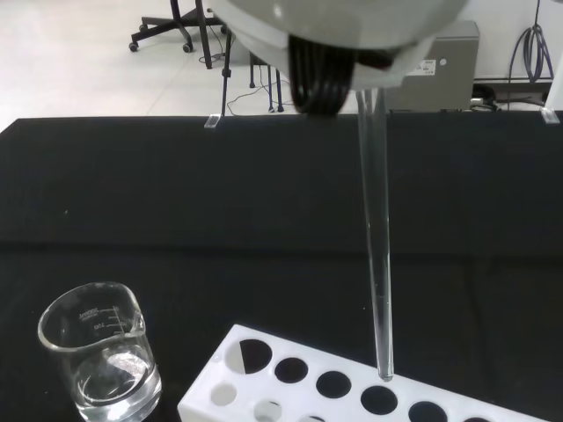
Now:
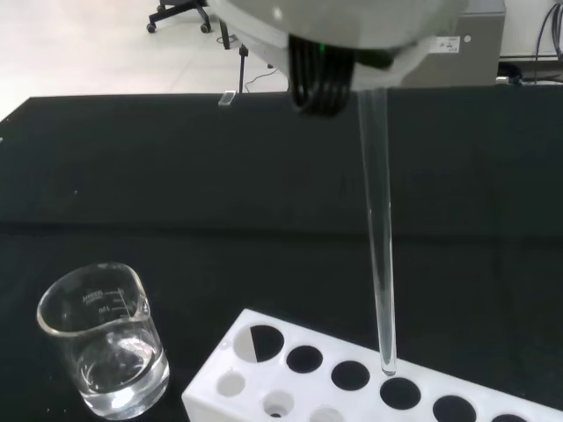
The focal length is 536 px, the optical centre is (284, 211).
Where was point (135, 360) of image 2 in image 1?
[129, 375]
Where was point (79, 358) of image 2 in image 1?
[76, 372]
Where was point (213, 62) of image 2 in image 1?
[195, 82]
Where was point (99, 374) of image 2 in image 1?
[95, 388]
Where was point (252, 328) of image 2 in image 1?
[241, 342]
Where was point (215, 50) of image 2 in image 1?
[197, 69]
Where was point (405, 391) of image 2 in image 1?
[383, 398]
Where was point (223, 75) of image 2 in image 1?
[205, 94]
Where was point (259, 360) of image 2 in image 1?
[247, 371]
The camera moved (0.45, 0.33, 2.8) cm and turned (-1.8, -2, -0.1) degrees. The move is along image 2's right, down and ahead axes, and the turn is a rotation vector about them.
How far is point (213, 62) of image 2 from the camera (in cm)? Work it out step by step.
In image 1: (195, 82)
Lens distortion: small
Corrected for the turn = (195, 82) rotated by (1.8, 2, 0.1) degrees = (214, 65)
Parallax in y = 65 - 62 = 3 px, too small to triangulate
Depth by eye ≈ 280.7 cm
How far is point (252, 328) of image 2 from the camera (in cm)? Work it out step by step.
In image 1: (241, 342)
Lens distortion: small
Corrected for the turn = (241, 342) rotated by (1.8, 2, 0.1) degrees = (260, 324)
Parallax in x = 260 - 252 = 8 px, too small to triangulate
Depth by eye ≈ 34.8 cm
